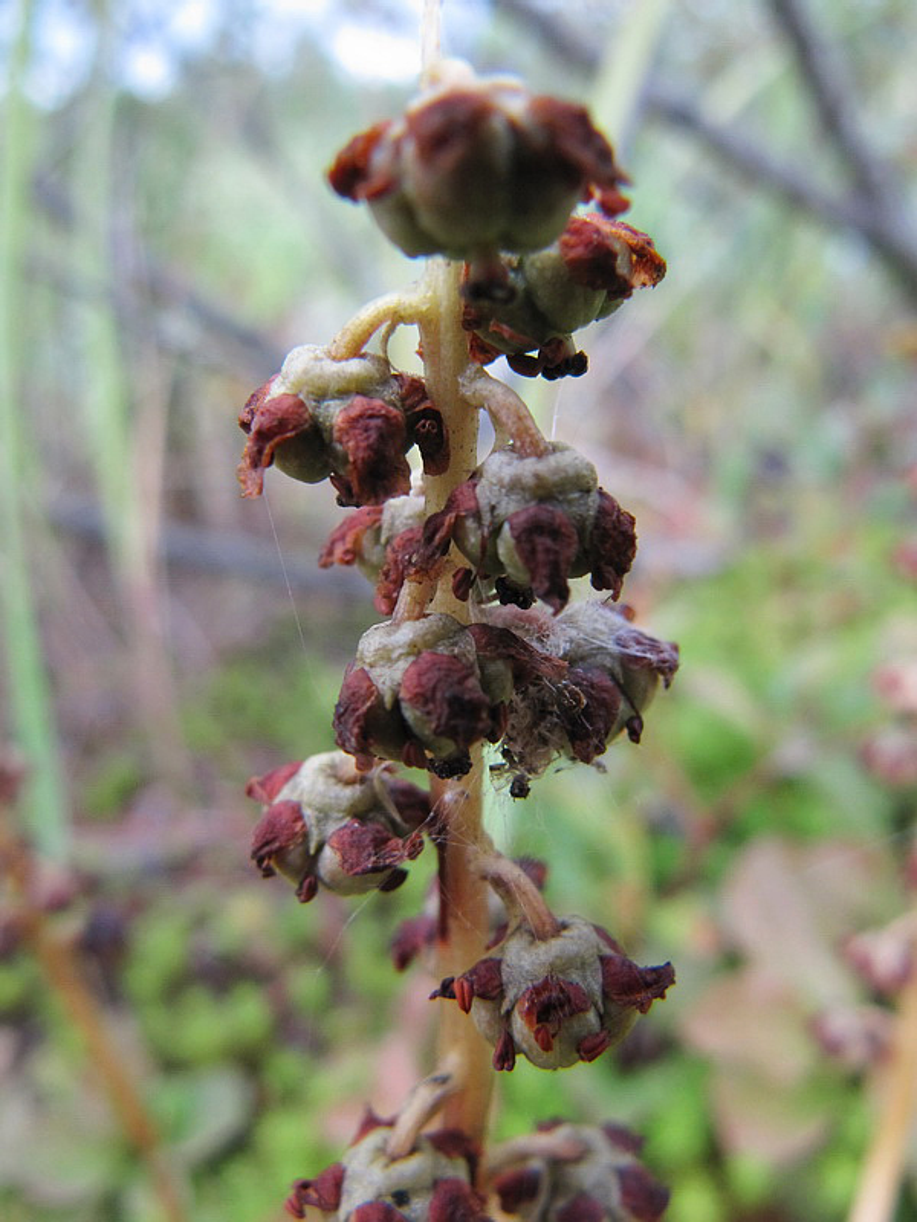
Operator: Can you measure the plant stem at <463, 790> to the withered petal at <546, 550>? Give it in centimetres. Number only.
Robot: 1.0
